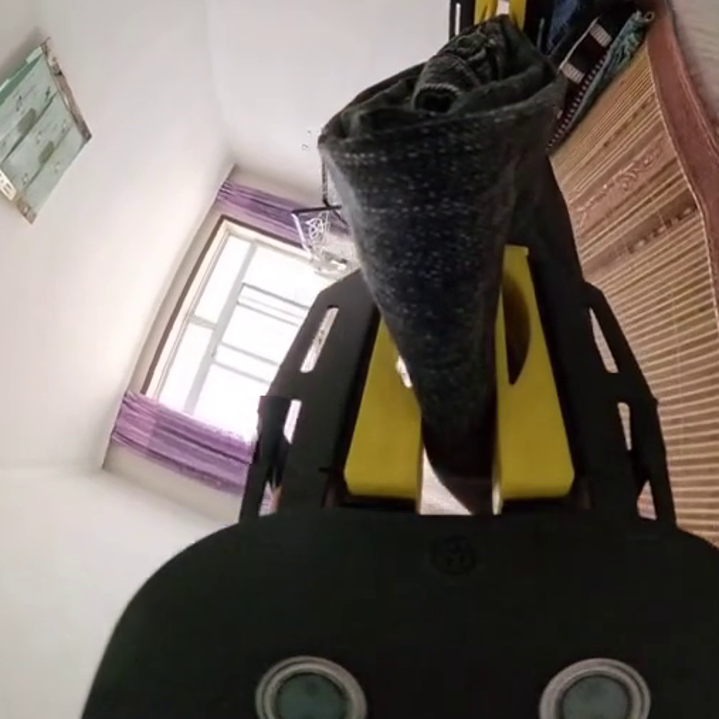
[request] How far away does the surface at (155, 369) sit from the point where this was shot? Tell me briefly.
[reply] The camera is separated from the surface at (155, 369) by 623.6 centimeters.
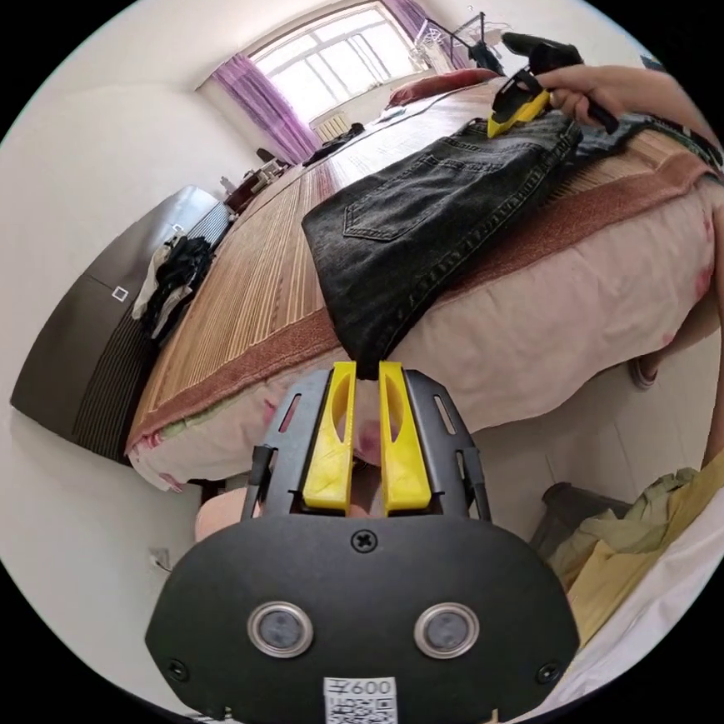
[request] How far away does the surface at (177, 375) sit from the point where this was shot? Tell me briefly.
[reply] The camera is separated from the surface at (177, 375) by 62.1 centimeters.
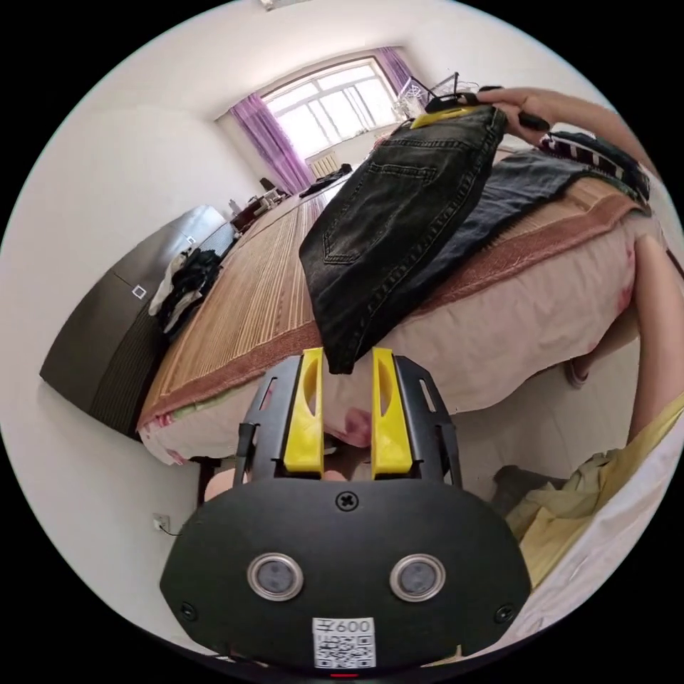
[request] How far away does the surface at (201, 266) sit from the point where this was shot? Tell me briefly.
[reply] The camera is separated from the surface at (201, 266) by 109.3 centimeters.
